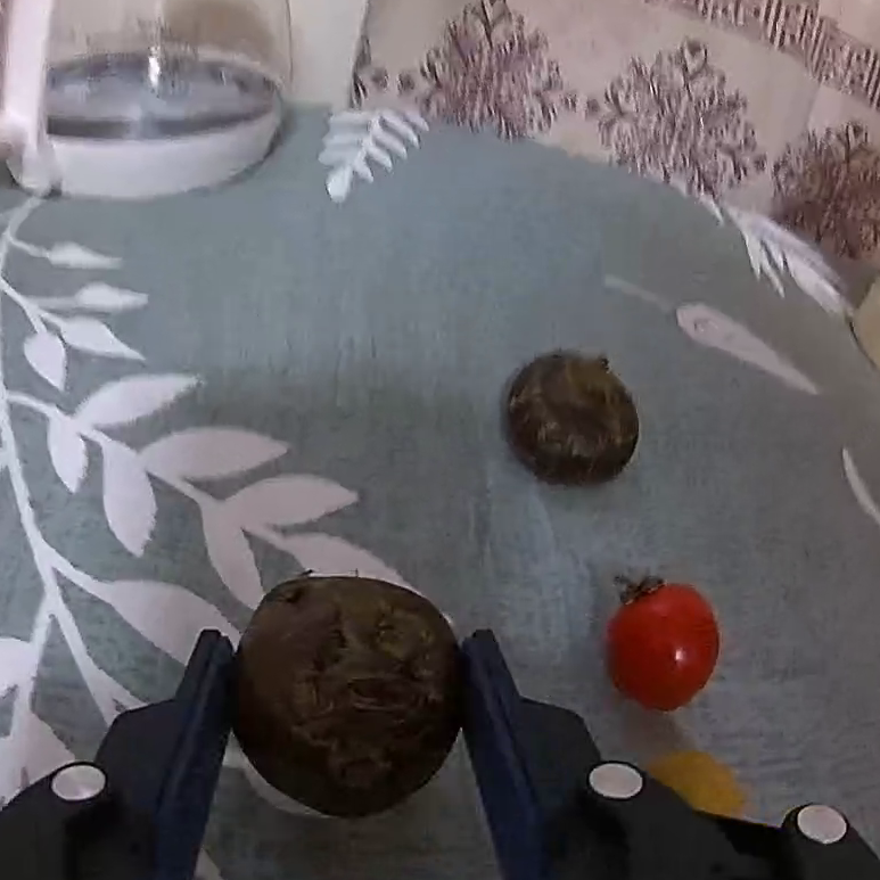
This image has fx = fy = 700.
1. To pick up the dark brown wrinkled fruit located at [345, 677], how wide is it across?
3.6 cm
2. between the small yellow fruit located at [692, 775] and the red tomato which is further from camera
the red tomato
3. depth of the dark brown wrinkled fruit located at [345, 677]
10.4 cm
